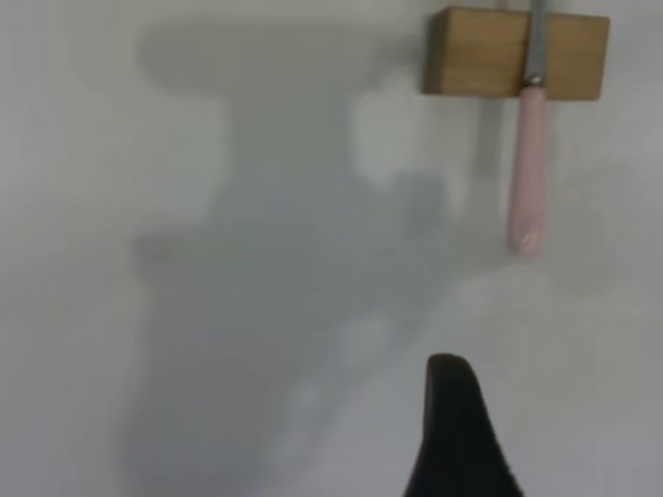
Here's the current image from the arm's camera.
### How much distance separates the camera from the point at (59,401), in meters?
0.281 meters

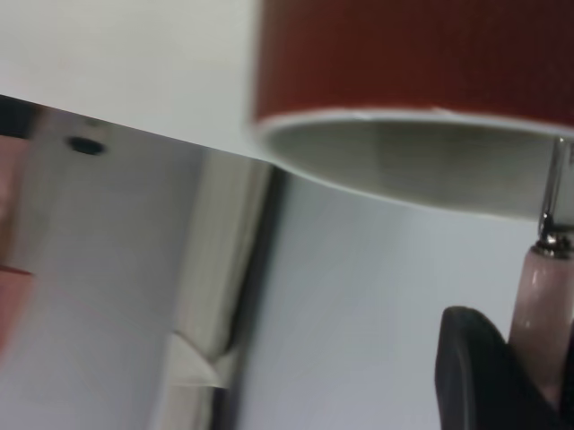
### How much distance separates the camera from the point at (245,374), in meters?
1.076 meters

